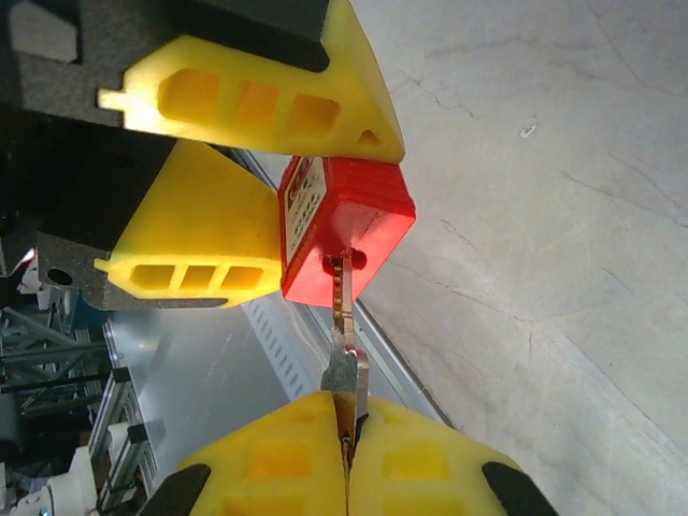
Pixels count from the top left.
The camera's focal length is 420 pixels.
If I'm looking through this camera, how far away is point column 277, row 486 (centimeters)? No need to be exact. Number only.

6

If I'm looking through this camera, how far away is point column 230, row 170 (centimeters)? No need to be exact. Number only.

13

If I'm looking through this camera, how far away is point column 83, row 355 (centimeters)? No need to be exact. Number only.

334

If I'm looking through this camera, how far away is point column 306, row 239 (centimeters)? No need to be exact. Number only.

10

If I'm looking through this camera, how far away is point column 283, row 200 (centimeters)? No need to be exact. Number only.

13

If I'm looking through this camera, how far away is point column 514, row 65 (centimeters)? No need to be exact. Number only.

24

